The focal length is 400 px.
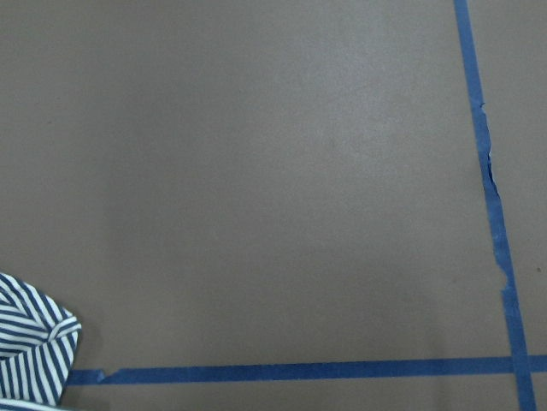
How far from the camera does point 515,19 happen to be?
306 millimetres

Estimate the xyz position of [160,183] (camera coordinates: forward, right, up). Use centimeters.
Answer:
(29.3, -8.5, 1.5)

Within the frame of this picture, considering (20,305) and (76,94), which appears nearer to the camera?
(20,305)

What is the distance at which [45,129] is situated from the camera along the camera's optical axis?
31.0cm

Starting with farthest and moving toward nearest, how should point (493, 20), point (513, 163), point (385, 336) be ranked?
point (493, 20) → point (513, 163) → point (385, 336)

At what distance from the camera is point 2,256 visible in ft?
0.937

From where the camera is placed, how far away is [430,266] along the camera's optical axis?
0.872 ft

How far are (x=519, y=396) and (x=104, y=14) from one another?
1.362ft

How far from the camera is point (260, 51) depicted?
0.313 m

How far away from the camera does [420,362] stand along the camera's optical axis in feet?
0.826

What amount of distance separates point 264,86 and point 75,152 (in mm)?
154

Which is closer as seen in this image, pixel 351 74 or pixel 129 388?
pixel 129 388

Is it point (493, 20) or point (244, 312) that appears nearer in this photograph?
point (244, 312)

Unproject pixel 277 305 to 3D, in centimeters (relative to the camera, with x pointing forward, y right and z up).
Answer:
(26.6, 0.2, -6.8)

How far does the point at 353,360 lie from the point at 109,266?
0.178 m

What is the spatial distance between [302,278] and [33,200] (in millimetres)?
208

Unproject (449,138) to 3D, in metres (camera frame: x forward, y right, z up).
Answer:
(0.286, 0.127, 0.048)

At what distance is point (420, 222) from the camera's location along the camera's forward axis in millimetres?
273

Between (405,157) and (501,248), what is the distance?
88 millimetres

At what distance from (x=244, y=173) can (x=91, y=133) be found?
0.413ft

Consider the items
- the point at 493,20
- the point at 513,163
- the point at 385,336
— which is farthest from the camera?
the point at 493,20

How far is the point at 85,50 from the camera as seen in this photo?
0.325 metres

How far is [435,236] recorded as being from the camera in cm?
27.0
